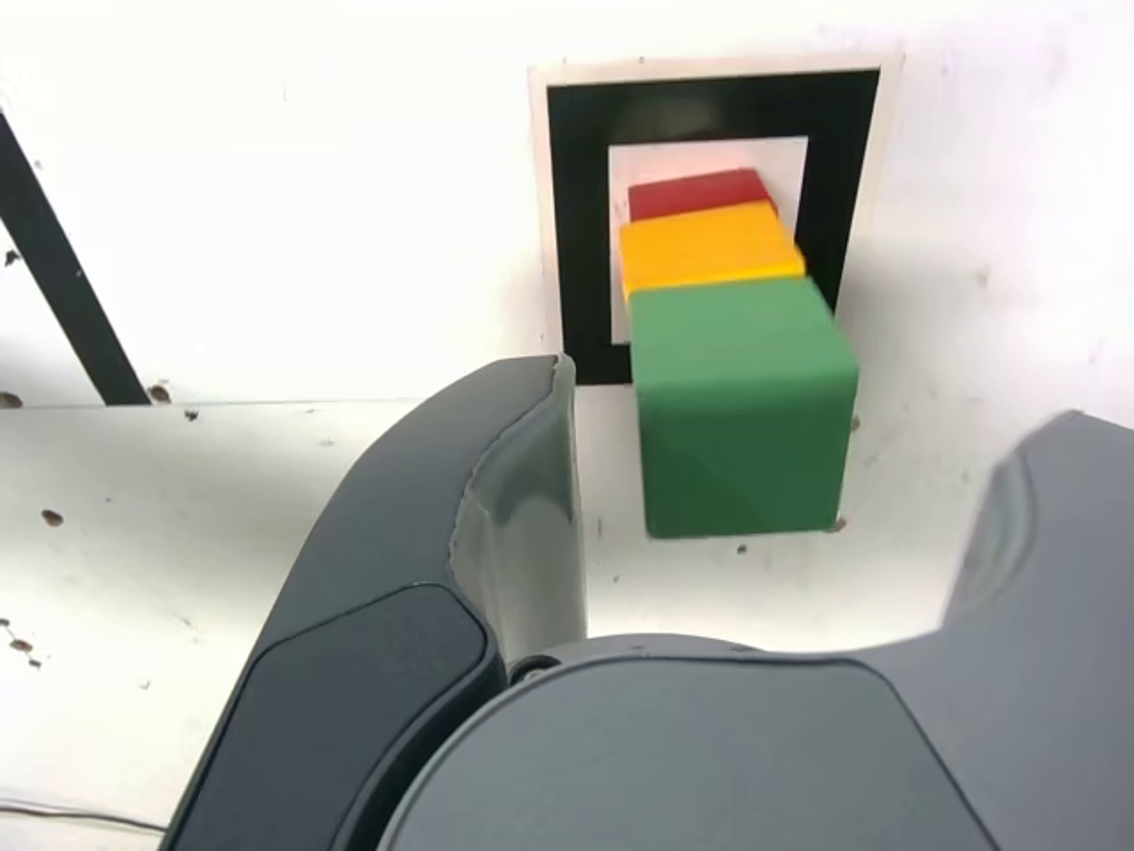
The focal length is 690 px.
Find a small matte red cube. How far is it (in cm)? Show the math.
Position in the image: (695, 194)
Edges: (630, 200), (764, 187)
Span in pixels = √((764 - 630)² + (200 - 187)²) = 135 px
Actual span ≈ 4.1 cm
Depth = focal length · actual span / span in pixels = 690 · 4.1 / 135 = 21.0 cm
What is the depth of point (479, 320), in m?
0.251
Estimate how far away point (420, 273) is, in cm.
24.1
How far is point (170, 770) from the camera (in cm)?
45.9
